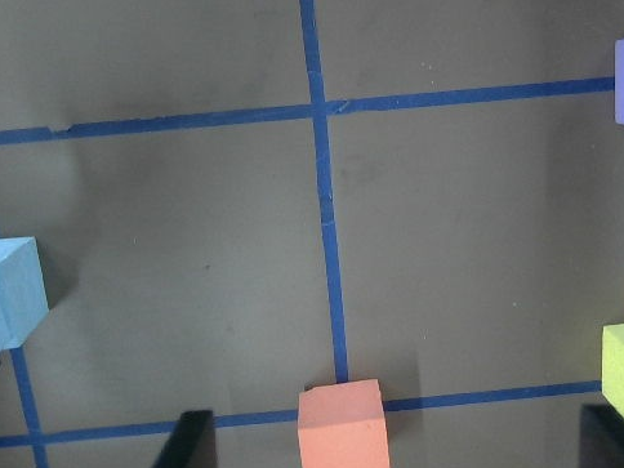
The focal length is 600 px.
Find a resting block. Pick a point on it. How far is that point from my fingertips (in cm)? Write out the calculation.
Where the fingertips would meet: pixel (393, 420), depth ≈ 16.0 cm
Resting block: pixel (342, 427), depth ≈ 41.3 cm
Ahead = object depth − fingertip depth = 41.3 − 16.0 = 25.3 cm
Right of the fingertips ≈ -1.7 cm
Down from the fingertips ≈ 9.6 cm
Straight-line distance = √(ahead² + right² + down²) = √(25.3² + (-1.7)² + 9.6²) = 27.1 cm
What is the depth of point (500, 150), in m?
0.437
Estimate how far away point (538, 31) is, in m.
0.420
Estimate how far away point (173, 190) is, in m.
0.435
